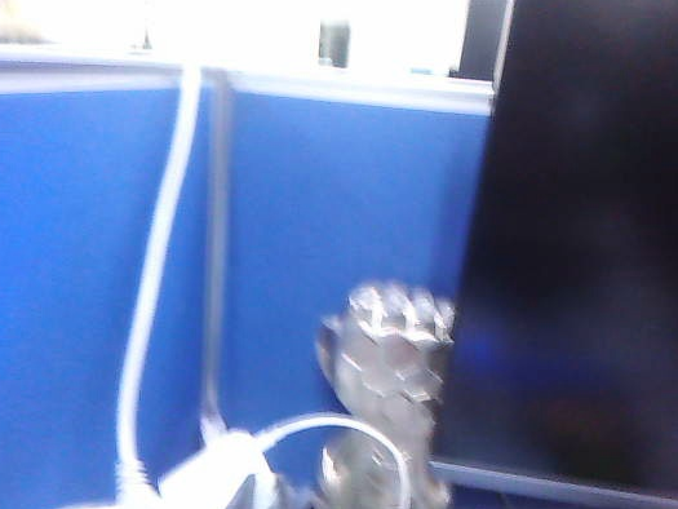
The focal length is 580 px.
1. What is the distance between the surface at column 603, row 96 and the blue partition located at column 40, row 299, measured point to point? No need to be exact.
34 cm
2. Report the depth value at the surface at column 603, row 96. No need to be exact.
35 cm
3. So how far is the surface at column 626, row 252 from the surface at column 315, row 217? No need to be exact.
28 cm
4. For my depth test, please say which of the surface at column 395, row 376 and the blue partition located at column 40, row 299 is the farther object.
The surface at column 395, row 376
